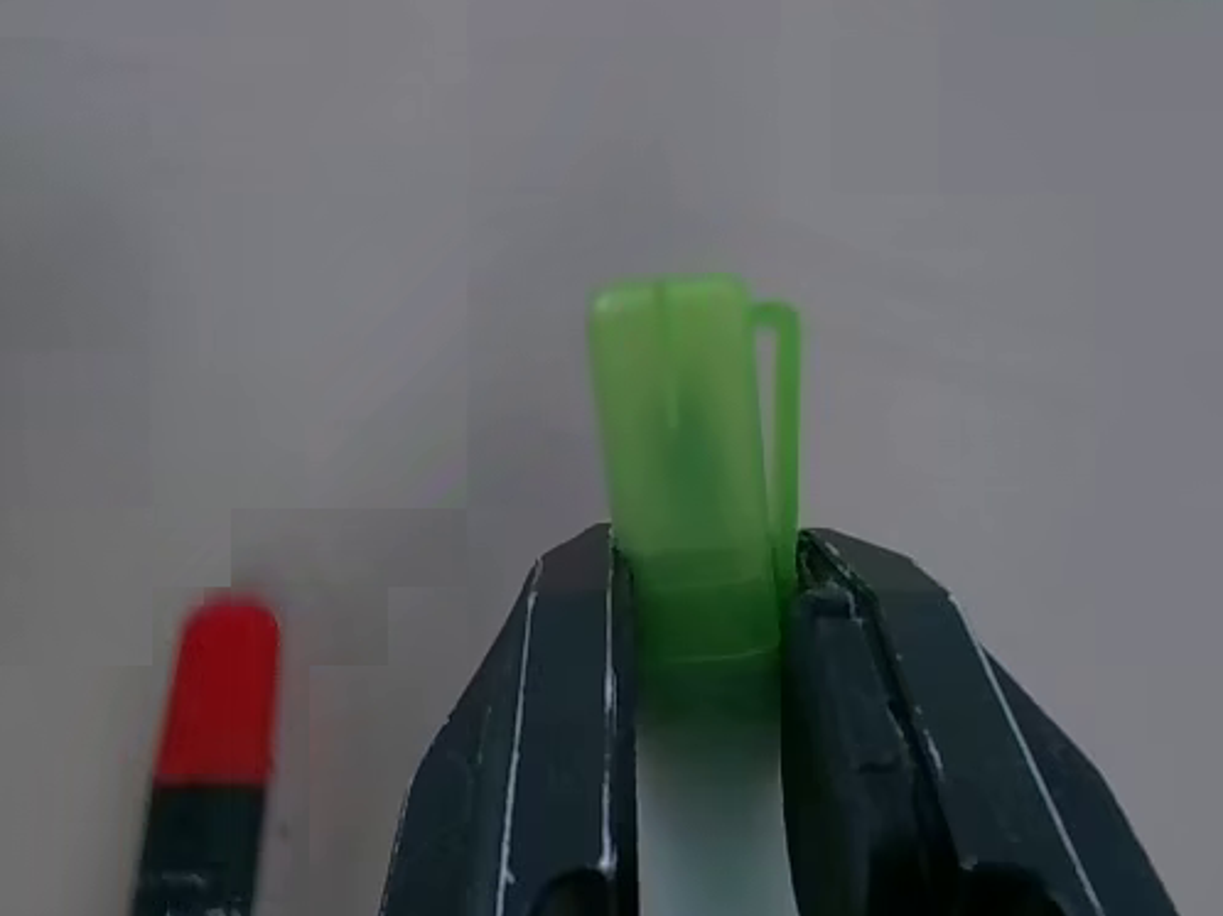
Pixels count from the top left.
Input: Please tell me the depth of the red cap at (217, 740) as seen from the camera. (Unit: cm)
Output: 14.8cm
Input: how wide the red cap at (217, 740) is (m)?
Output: 0.016m
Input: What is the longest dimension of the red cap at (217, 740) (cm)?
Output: 2.9cm
